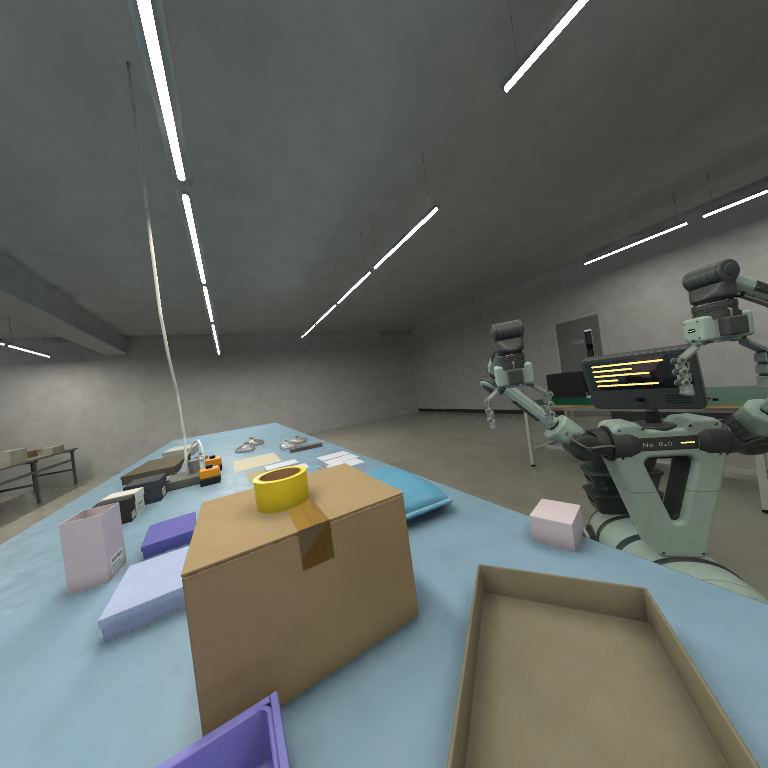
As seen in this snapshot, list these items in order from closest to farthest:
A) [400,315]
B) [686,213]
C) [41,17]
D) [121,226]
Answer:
[41,17], [121,226], [686,213], [400,315]

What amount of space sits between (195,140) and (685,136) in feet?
14.571

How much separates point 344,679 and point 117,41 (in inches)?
112.57

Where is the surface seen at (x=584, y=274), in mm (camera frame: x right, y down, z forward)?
(3953, -2159, 5408)

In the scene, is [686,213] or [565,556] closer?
[565,556]

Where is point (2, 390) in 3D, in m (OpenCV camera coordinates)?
(-7.806, 0.133, 5.613)

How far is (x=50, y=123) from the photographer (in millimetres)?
1816

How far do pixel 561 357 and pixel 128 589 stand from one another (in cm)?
701.5

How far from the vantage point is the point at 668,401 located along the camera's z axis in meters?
0.792

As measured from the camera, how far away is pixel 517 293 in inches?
261.89

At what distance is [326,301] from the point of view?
6.091 m

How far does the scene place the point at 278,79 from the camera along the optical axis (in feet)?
5.712

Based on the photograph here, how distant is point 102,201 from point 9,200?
0.676 metres

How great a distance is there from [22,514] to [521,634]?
685.0cm

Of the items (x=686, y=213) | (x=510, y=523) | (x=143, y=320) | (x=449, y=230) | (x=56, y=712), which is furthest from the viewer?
(x=143, y=320)

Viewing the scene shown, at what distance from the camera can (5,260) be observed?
10.050 ft

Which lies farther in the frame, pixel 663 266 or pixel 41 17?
pixel 663 266

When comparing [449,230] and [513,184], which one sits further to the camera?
[449,230]

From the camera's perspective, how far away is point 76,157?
6.789ft

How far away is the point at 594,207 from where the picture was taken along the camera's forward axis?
373.0 centimetres

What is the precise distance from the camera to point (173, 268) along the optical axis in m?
3.839

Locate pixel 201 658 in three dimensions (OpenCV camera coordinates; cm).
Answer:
(-23.3, 35.0, 35.0)

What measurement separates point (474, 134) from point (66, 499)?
7663 mm
